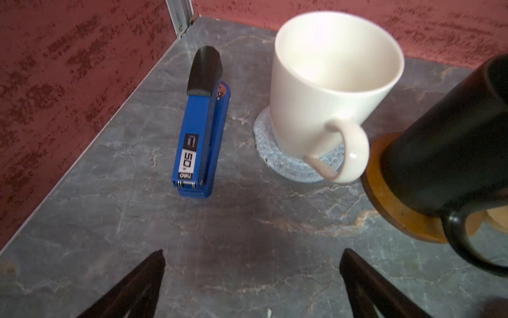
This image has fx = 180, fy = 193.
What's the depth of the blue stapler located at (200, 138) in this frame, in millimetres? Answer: 166
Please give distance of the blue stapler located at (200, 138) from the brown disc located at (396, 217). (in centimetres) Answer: 19.4
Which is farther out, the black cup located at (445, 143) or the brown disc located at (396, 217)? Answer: brown disc
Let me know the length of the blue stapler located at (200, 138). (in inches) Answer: 6.0
